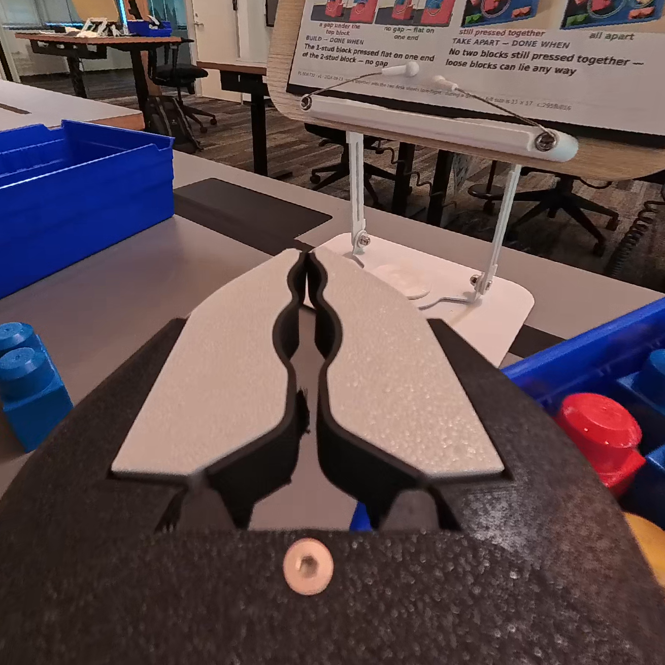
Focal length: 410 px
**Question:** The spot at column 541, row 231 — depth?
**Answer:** Depth: 221.3 centimeters.

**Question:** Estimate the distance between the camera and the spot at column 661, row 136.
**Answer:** Roughly 22.2 centimeters from the viewpoint.

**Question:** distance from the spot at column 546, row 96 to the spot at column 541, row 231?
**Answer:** Roughly 224.0 centimeters.

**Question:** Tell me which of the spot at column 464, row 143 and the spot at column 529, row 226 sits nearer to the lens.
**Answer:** The spot at column 464, row 143, by the look of it.

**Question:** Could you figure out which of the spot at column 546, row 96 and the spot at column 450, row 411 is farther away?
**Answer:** The spot at column 546, row 96.

